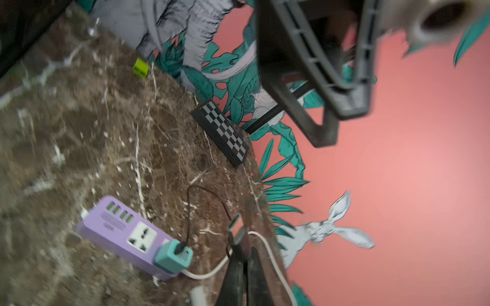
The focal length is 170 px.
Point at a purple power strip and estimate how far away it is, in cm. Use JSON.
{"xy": [113, 226], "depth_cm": 24.2}
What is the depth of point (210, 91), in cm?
71.5
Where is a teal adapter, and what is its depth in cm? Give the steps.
Location: (172, 263)
Endpoints: (159, 248), (188, 267)
Span in pixels = sqrt((188 - 159)^2 + (267 - 248)^2) = 35 px
Actual span: about 5.0 cm
Distance = focal length * actual span / span in pixels = 170 * 5.0 / 35 = 24.3 cm
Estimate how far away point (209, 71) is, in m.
0.647
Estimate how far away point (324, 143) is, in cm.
9.4
